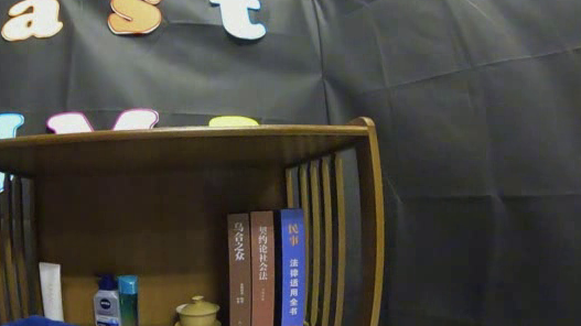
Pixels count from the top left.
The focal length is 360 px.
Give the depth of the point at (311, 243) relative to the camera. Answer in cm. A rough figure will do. 62
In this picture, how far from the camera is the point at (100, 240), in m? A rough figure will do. 0.63
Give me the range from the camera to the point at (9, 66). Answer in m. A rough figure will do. 0.92
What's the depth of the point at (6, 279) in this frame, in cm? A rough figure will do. 43
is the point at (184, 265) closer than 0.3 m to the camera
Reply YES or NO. NO
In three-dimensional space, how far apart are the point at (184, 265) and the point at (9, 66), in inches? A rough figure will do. 39
